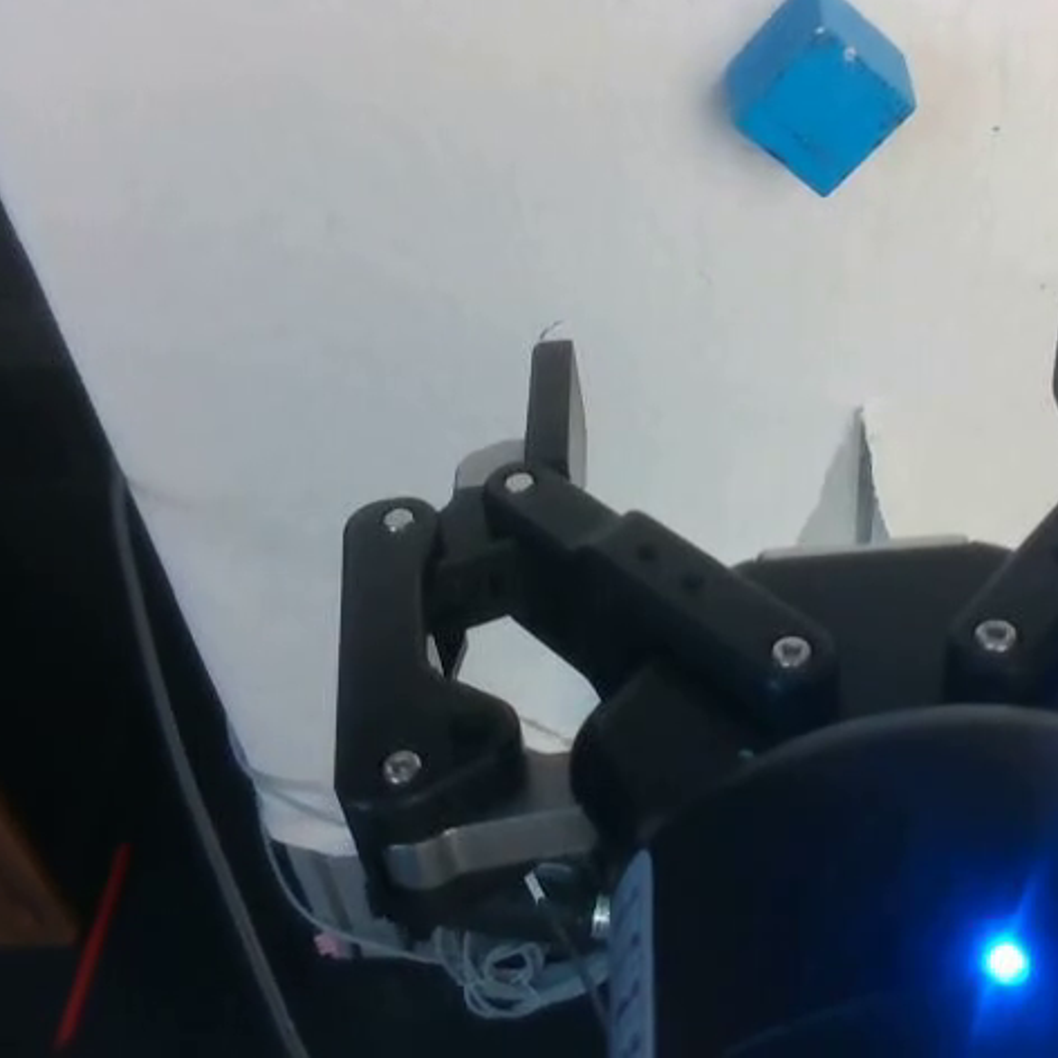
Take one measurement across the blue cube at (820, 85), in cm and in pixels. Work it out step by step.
Real size ≈ 6.3 cm
Edges: (763, 147), (875, 28)
Apparent size = sqrt((875 - 763)^2 + (147 - 28)^2) = 163 px
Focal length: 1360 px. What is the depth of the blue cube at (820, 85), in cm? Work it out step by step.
Distance from the camera = focal length * real size / apparent size = 1360 * 6.3 / 163 = 52.6 cm
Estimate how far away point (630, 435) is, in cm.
67.9
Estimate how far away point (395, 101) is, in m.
0.56
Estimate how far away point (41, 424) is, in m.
1.53
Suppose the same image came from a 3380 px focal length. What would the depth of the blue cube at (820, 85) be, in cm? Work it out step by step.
Distance from the camera = focal length * real size / apparent size = 3380 * 6.3 / 163 = 130.6 cm
